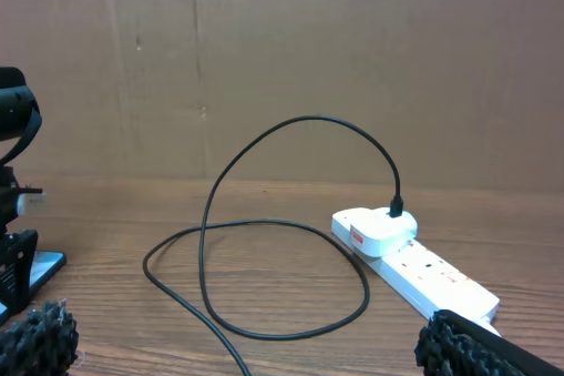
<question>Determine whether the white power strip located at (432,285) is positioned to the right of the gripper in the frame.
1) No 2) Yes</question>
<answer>2</answer>
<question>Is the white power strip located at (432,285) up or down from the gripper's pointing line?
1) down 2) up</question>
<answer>1</answer>
